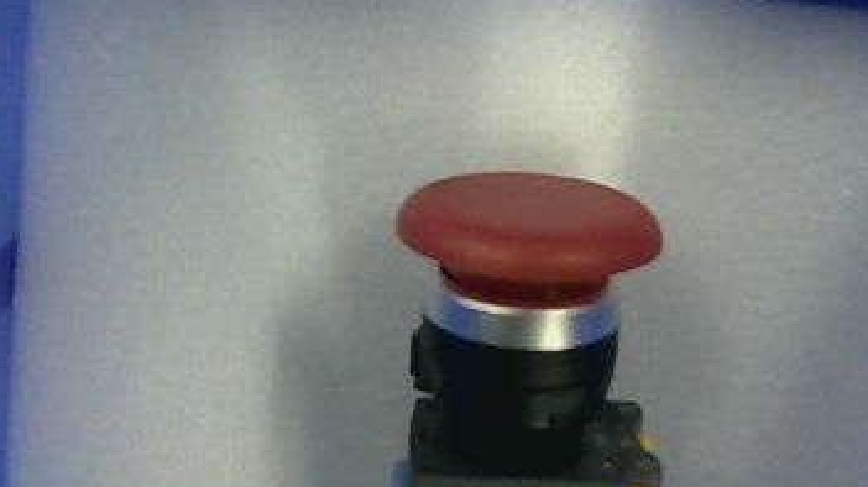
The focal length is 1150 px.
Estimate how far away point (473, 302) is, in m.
0.162
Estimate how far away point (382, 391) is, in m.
0.197
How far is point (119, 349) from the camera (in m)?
0.194
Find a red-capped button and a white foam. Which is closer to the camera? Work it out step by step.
Red-capped button: at (518, 236), depth ≈ 16.2 cm
White foam: at (856, 176), depth ≈ 19.1 cm
Depths: 16.2 < 19.1
Closer: red-capped button
